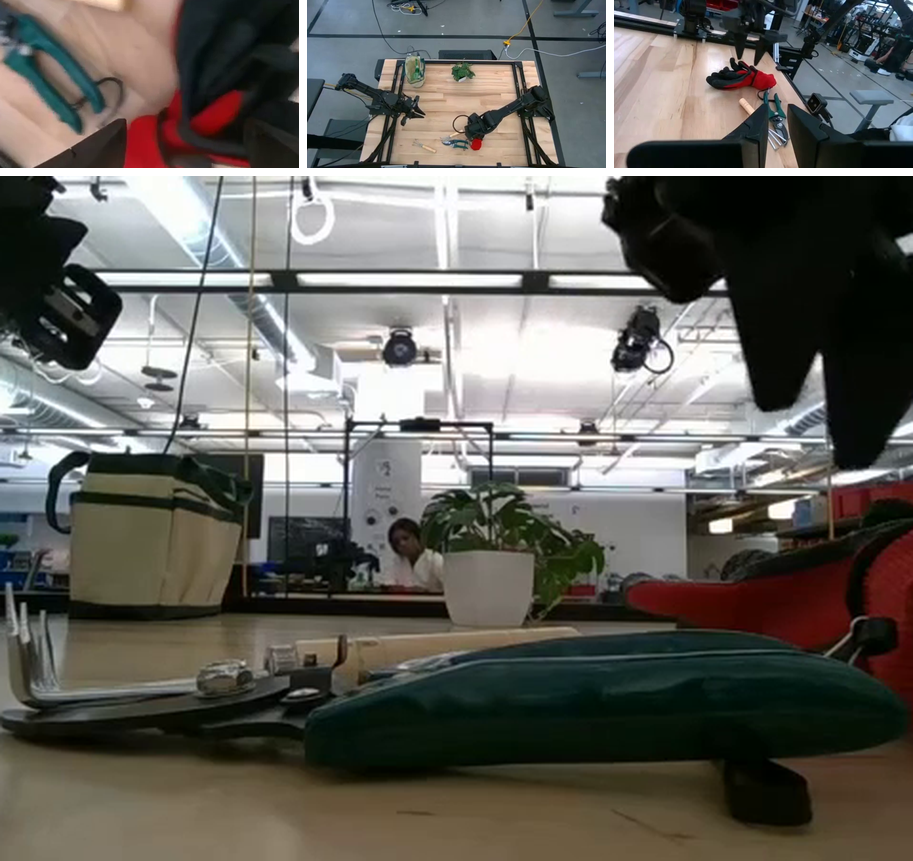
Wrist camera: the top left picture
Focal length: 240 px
### I need to line up with the black-and-red gloves at pixel (x=239, y=64). How far sideways?
A: right: 3 centimetres
B: left: 3 centimetres
A: right: 3 centimetres

### What distance along the pointing axis separates the jaws from the black-and-red gloves at pixel (x=239, y=64)?
A: 4 centimetres
B: 5 centimetres
C: 2 centimetres
A: 4 centimetres

### Looking at this wrist-camera photo, should the end effector go up or down to be pointed right at the black-and-red gloves at pixel (x=239, y=64)?
A: up
B: down
A: up

